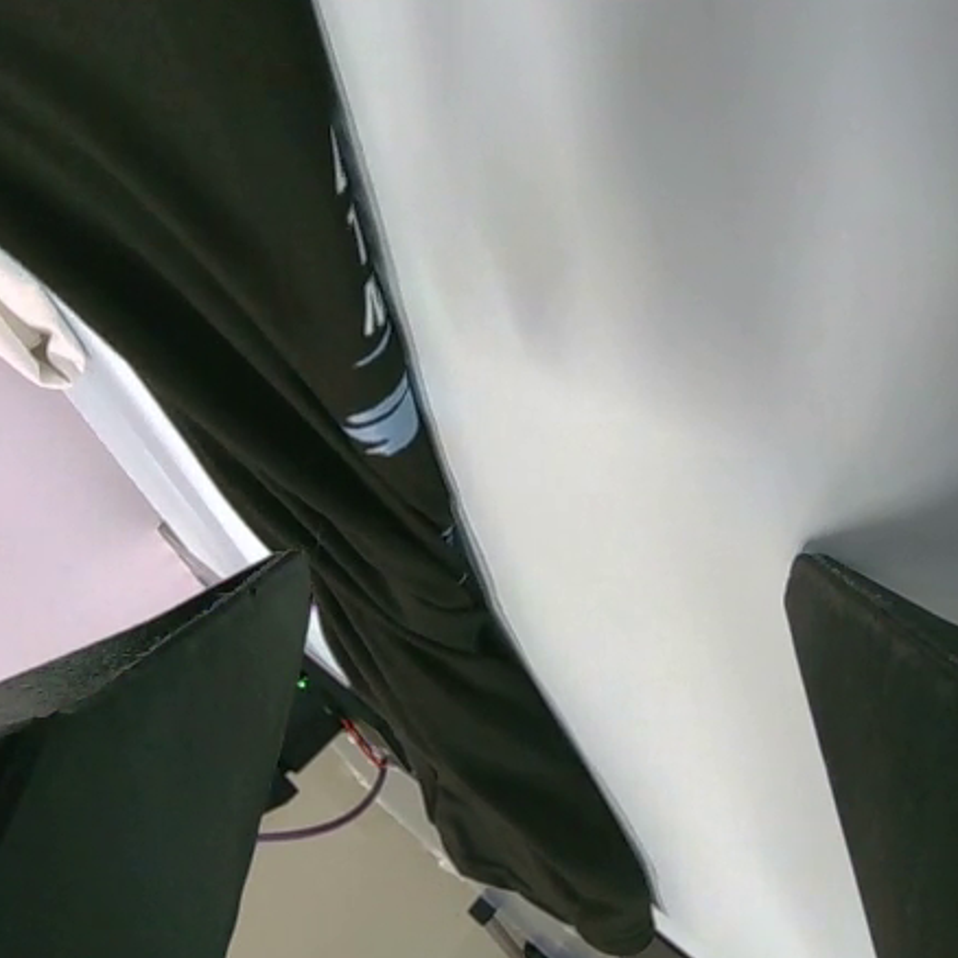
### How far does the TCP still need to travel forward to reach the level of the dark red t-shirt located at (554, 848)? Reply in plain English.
I don't see the dark red t-shirt anywhere in the frame.

### How far does the TCP still need to travel forward to reach the level of the black t-shirt located at (132, 215)? Reply in plain English.
Looks like 80 mm.

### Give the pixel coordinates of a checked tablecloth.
I don't see any checked tablecloth in this image.

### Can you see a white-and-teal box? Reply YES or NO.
NO

